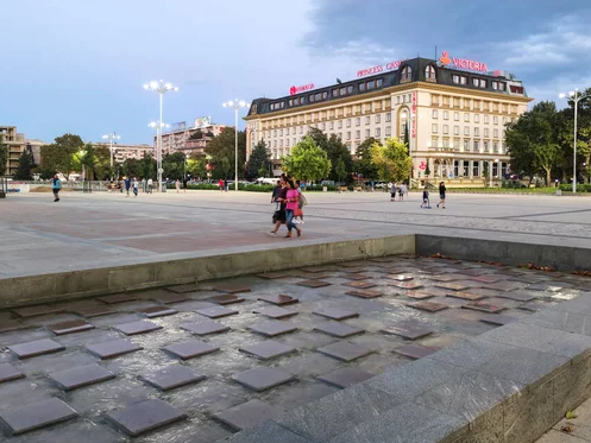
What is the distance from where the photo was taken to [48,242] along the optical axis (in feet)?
35.5

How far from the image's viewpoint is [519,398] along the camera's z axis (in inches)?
117

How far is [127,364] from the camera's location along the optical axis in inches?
179

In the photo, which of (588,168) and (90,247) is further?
(588,168)

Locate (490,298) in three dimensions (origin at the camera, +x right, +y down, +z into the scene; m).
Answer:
(2.61, 1.03, 7.15)

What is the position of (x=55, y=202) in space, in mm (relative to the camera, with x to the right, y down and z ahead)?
(-13801, -1089, 30659)

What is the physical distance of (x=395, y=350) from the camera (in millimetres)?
4898

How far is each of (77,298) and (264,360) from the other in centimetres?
332

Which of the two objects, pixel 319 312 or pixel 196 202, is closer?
pixel 319 312

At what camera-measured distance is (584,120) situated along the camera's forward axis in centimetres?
6510

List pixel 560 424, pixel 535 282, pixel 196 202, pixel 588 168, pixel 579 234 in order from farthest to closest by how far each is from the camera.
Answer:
pixel 588 168 → pixel 196 202 → pixel 579 234 → pixel 535 282 → pixel 560 424

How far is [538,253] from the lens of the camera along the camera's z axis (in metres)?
9.83

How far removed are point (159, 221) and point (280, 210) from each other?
5.81 metres

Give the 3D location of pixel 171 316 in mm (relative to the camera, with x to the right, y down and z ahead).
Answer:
(-1417, 1090, 6112)

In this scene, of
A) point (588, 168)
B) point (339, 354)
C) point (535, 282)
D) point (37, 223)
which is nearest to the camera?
point (339, 354)

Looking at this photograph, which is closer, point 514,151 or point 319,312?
point 319,312

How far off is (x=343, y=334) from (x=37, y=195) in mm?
45853

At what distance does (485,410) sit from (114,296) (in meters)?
5.43

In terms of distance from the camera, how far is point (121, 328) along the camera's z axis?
220 inches

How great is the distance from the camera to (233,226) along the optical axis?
15384 millimetres

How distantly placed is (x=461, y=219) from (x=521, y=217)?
2.48m

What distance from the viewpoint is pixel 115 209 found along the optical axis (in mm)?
24068

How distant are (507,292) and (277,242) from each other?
4275 millimetres
